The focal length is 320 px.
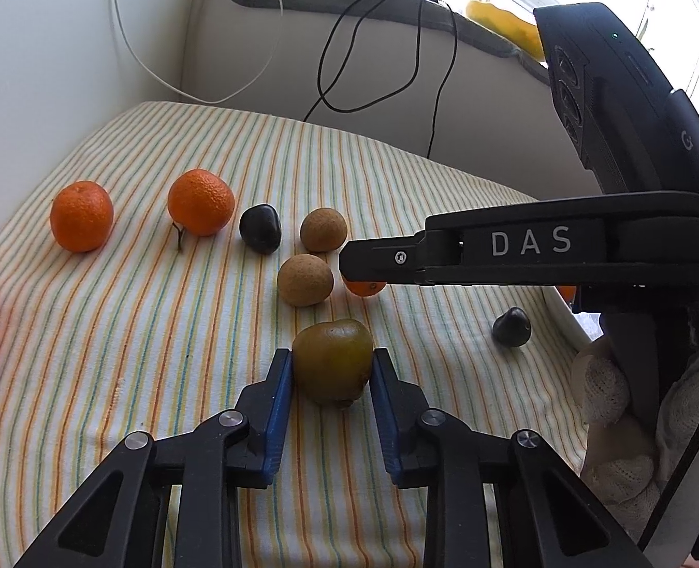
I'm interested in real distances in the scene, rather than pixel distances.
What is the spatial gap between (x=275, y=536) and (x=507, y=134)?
57.7 centimetres

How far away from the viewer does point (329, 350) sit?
0.11 m

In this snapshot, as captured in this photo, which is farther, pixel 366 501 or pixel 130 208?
pixel 130 208

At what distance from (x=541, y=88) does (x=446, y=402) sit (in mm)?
527

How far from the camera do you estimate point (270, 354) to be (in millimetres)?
127

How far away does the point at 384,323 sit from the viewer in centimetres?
16.1

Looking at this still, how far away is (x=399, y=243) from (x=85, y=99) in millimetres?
277

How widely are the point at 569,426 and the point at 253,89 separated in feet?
1.61

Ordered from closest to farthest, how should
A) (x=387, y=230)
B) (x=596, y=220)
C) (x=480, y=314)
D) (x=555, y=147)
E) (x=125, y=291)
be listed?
1. (x=596, y=220)
2. (x=125, y=291)
3. (x=480, y=314)
4. (x=387, y=230)
5. (x=555, y=147)

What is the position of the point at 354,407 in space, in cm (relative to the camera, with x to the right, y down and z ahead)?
(0.2, 5.0, 12.3)

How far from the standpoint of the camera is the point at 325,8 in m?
0.30

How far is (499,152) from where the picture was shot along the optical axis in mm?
473

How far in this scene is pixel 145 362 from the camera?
10.4 centimetres

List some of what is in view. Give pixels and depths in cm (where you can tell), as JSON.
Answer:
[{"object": "white cable", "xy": [129, 47]}, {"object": "pale grey-white wall", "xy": [27, 61]}, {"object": "striped cloth", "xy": [173, 346], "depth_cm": 11.4}]

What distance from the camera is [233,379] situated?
0.11 meters

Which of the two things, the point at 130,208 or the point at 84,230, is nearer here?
the point at 84,230

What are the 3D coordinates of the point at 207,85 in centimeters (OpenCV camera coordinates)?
(-19.8, -28.4, 35.6)

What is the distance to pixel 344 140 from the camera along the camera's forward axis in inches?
11.39
